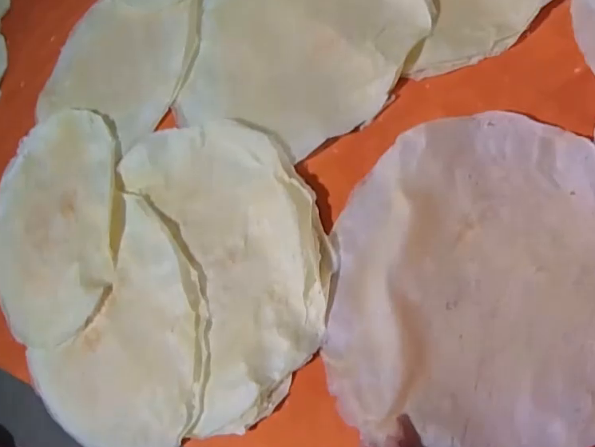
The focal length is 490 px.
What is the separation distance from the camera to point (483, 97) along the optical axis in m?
0.509

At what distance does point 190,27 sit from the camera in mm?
689

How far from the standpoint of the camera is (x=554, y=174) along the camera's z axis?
44.9cm

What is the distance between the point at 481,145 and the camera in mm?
489

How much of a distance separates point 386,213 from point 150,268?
0.305 metres

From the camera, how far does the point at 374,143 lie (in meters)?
0.550

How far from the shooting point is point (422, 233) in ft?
1.571

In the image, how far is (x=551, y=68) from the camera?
0.480 metres

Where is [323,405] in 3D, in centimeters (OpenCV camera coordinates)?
(1.4, 18.8, 49.4)

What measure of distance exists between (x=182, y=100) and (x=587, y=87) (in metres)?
0.524

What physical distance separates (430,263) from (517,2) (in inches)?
12.98

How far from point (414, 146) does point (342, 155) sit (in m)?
0.098

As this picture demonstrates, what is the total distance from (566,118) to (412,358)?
0.300m

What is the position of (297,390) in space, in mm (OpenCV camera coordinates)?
(-11, 175, 506)

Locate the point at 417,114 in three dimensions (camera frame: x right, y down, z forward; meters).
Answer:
(0.135, -0.124, 0.538)

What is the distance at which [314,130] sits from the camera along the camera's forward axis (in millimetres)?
563

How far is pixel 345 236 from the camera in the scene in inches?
20.85
